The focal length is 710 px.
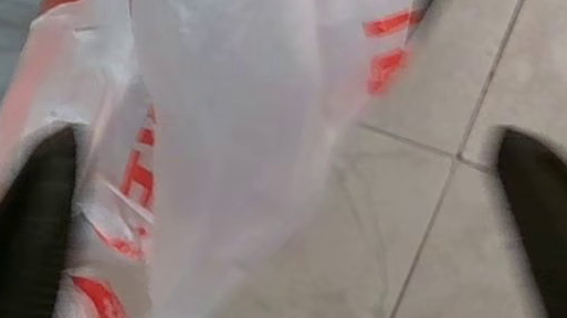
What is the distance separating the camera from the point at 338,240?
51.1cm

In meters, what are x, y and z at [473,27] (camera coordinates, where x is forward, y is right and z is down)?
(0.474, 0.122, -0.086)

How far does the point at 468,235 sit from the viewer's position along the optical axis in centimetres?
50.2

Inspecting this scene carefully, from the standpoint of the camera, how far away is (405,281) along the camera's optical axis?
51.2 centimetres

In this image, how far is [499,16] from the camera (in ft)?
1.547

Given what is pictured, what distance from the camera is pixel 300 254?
0.518m

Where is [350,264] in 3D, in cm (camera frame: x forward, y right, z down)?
(51.4, 4.7, 7.6)

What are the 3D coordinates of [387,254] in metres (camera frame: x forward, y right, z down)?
(0.510, 0.072, 0.068)

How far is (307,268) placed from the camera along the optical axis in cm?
51.9

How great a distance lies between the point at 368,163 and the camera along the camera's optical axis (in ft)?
1.632

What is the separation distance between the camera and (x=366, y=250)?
0.510 metres

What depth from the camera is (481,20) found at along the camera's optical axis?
0.473 meters
